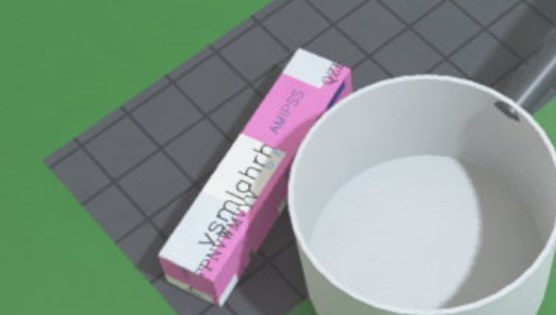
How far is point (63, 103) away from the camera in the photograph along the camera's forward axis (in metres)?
0.978

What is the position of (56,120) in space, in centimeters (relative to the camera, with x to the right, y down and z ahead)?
(-16.1, -2.8, 97.0)

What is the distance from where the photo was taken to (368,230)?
2.928 ft

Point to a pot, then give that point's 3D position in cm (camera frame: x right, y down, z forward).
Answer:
[443, 200], at (11.4, 3.0, 89.9)

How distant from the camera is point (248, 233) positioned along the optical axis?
34.23 inches

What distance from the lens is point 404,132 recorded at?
894 mm

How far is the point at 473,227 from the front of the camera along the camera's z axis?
2.906 feet

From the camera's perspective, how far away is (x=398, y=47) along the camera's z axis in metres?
0.976

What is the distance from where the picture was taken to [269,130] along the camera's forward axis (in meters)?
0.900

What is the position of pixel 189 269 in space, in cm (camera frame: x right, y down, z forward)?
(-5.6, 7.2, 85.1)

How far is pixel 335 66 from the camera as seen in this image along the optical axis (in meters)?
0.923
